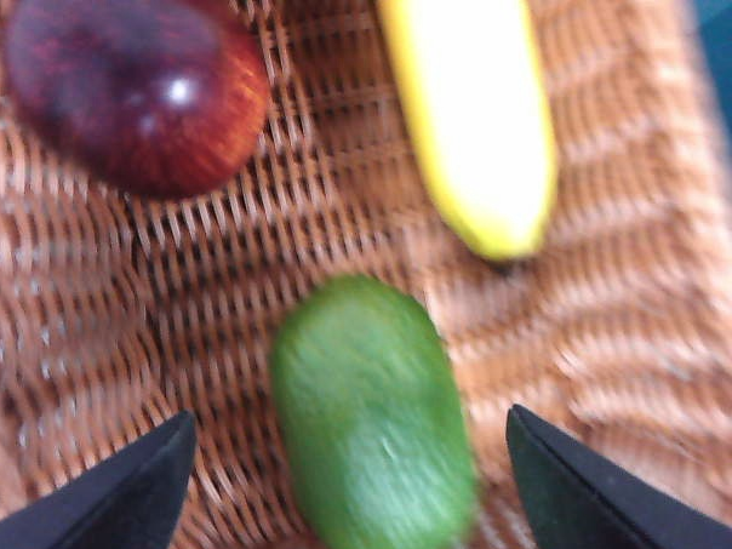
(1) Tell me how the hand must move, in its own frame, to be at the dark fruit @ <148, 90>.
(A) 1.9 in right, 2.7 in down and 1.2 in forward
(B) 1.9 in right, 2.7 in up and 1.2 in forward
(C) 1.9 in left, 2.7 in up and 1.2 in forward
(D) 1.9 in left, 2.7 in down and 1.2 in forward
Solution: C
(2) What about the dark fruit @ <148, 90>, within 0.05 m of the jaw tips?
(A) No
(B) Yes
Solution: A
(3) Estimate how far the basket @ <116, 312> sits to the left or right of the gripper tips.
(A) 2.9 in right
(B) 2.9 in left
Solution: B
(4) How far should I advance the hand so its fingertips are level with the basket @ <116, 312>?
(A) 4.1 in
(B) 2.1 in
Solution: B
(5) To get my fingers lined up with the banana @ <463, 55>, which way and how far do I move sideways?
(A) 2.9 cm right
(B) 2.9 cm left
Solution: A
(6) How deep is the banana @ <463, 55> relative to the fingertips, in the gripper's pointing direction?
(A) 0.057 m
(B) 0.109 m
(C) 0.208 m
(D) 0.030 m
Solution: A
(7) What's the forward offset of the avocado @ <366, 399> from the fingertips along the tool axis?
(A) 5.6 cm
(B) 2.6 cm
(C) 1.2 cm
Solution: C
